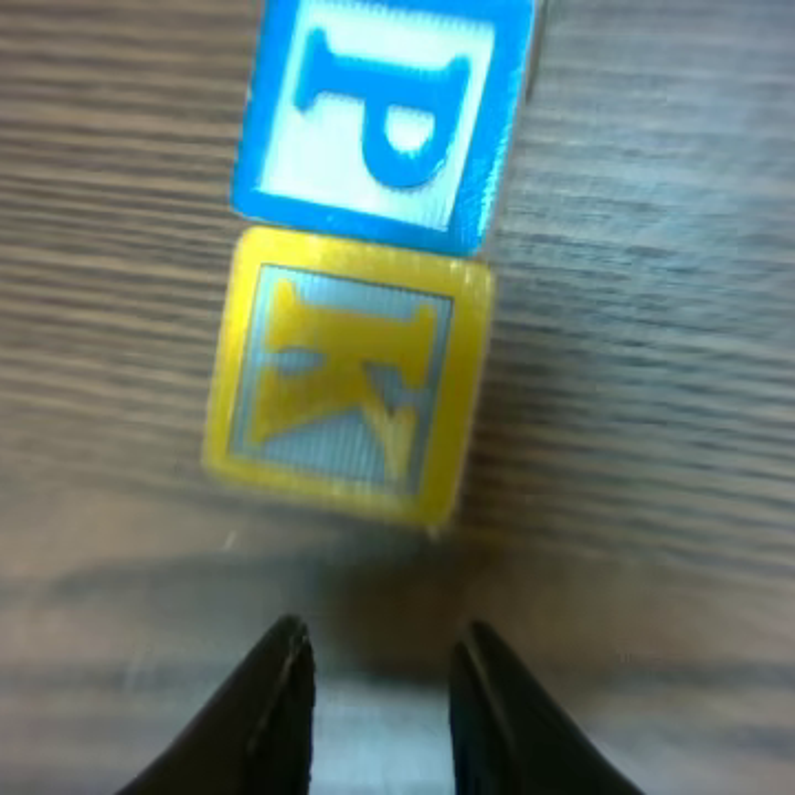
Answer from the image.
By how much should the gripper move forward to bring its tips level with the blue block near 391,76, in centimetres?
Still 1.5 cm.
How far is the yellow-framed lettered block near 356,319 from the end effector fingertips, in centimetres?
The gap is 4.5 cm.
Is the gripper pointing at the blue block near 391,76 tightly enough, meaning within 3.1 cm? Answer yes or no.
No.
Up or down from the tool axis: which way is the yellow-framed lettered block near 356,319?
It's up.
